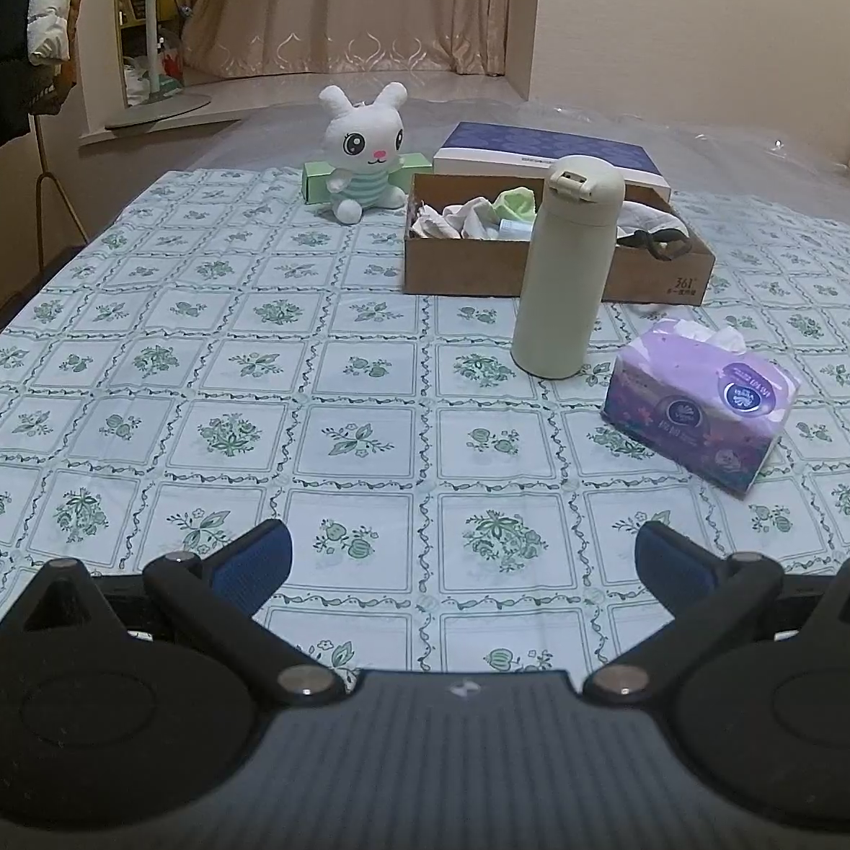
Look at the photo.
(1) Is it wrong to say the purple soft tissue pack located at <698, 403> isn't to the left of the cream bottle located at <566, 270>?
Solution: no
(2) For the green-patterned cloth located at <189, 370> to come late in a sideways sweep across the picture, which side should the sweep start on, right or left?
Solution: right
(3) If the goal is to get the green-patterned cloth located at <189, 370> farther from the photo's vertical midline, should I tap its left or right side?
Solution: right
